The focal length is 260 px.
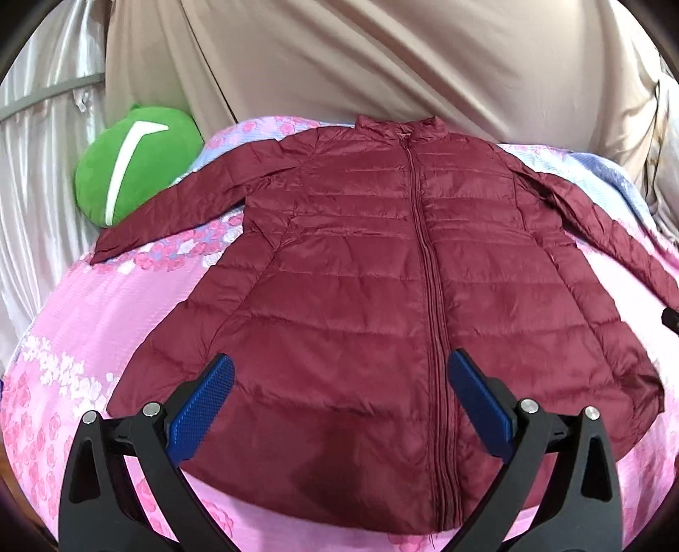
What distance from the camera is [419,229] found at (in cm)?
31.0

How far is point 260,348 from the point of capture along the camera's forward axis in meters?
0.19

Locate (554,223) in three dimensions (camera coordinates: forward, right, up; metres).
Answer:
(0.298, 0.337, 0.087)

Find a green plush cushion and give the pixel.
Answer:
(132, 166)

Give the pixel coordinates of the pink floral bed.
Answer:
(106,306)

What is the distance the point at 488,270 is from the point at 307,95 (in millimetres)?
473

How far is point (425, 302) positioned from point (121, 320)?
0.36 metres

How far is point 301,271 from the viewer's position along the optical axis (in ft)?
0.85

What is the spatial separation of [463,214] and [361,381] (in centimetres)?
27.3

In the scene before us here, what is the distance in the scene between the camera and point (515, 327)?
185mm

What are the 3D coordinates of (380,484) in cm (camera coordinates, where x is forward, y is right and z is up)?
(11.2, 2.4, -11.5)

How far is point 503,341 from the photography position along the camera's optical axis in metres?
0.18

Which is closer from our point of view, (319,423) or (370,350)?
(319,423)

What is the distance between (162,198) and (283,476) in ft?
1.73

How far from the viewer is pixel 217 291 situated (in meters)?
0.24

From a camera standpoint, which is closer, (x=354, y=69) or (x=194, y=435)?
(x=194, y=435)

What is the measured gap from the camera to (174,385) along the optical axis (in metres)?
0.16

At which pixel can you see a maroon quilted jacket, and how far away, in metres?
(382, 297), 0.227 metres

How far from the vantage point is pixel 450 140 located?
432mm

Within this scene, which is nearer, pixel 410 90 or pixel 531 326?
pixel 531 326
